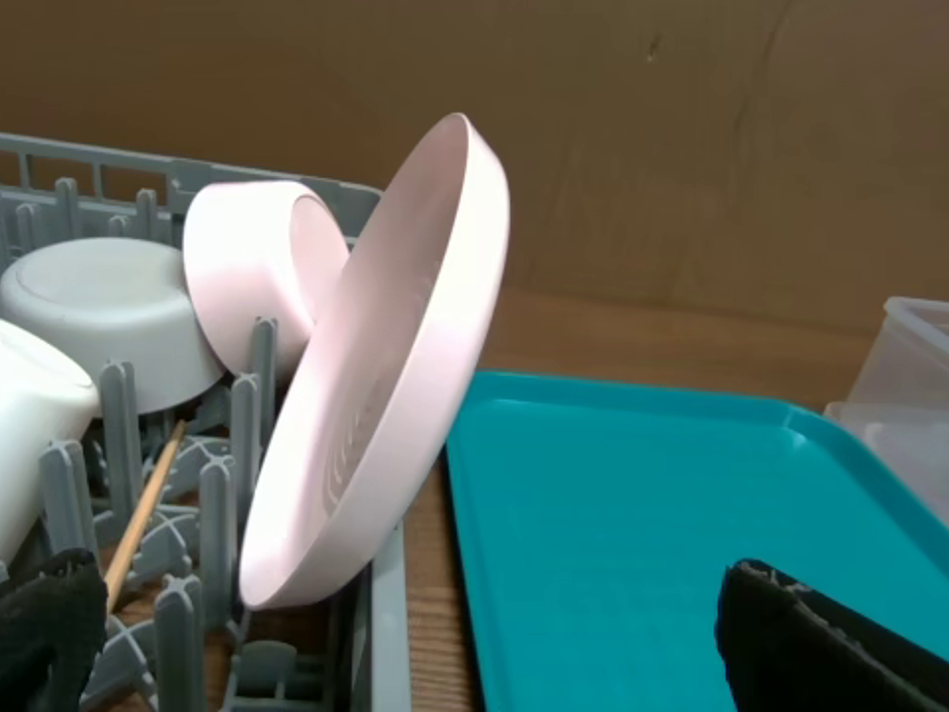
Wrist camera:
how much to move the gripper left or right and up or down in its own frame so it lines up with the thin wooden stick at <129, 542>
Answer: left by 116 millimetres; down by 110 millimetres
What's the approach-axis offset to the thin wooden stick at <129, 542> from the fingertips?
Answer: about 130 millimetres
